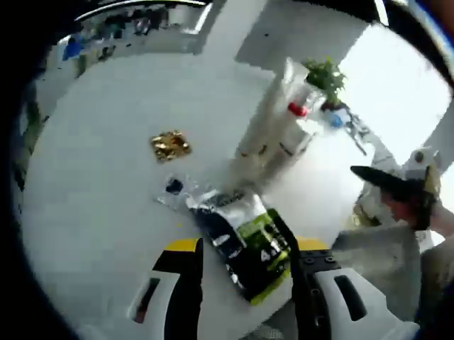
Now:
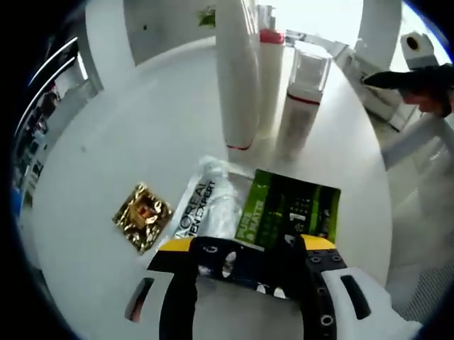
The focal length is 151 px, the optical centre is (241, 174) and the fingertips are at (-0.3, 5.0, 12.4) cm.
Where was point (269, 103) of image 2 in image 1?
[272, 144]
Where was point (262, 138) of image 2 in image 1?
[258, 161]
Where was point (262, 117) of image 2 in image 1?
[266, 149]
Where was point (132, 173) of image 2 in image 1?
[179, 123]
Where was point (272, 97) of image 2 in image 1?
[275, 141]
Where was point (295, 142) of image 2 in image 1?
[271, 172]
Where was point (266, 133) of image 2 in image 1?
[264, 161]
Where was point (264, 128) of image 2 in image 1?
[264, 157]
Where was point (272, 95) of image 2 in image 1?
[275, 141]
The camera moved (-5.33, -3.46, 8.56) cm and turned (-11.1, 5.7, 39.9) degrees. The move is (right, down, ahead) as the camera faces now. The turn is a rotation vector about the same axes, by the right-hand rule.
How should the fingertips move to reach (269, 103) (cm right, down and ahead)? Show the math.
Match in image 1: (272, 144)
Lens distortion: small
Corrected for the turn = (272, 144) rotated by (11.1, -5.7, -39.9) degrees = (221, 106)
Parallax in x = 221 − 269 = -48 px
Pixels from centre = 221 − 241 = -20 px
Depth = (focal length × move right − pixels from centre × move ahead) ÷ parallax = (151 × (-5.33) − (-20) × 8.56) ÷ (-48) = (-804.83 − (-171.2)) ÷ (-48) = -633.63 ÷ (-48) = 13.2 cm
Right of the camera ≈ 2.7 cm
Down from the camera ≈ -6.9 cm
Offset = (right, down, depth) − fingertips = (2.7, -6.9, 13.2) − (-0.3, 5.0, 12.4) = (3.0, -11.9, 0.8) cm
Is that point where the fingertips would close? no
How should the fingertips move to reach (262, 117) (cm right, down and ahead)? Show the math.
Match in image 1: (266, 149)
Lens distortion: small
Corrected for the turn = (266, 149) rotated by (11.1, -5.7, -39.9) degrees = (220, 114)
Parallax in x = 220 − 262 = -42 px
Pixels from centre = 220 − 241 = -21 px
Depth = (focal length × move right − pixels from centre × move ahead) ÷ parallax = (151 × (-5.33) − (-21) × 8.56) ÷ (-42) = (-804.83 − (-179.76)) ÷ (-42) = -625.07 ÷ (-42) = 14.9 cm
Right of the camera ≈ 2.2 cm
Down from the camera ≈ -6.0 cm
Offset = (right, down, depth) − fingertips = (2.2, -6.0, 14.9) − (-0.3, 5.0, 12.4) = (2.5, -11.0, 2.5) cm
Is that point where the fingertips would close? no
